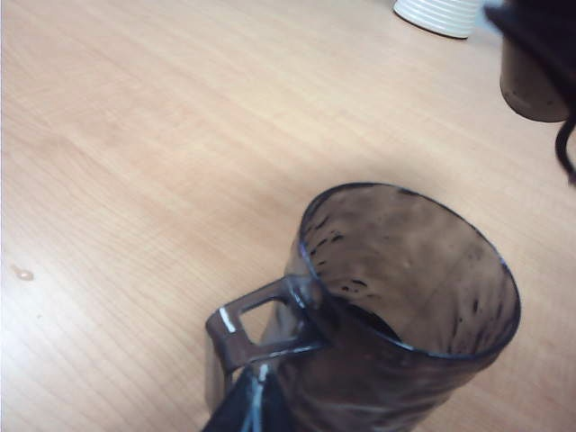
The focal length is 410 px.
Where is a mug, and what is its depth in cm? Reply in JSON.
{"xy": [397, 299], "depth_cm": 19.1}
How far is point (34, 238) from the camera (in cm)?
21.7
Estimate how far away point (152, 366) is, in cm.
18.4
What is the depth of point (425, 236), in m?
0.166
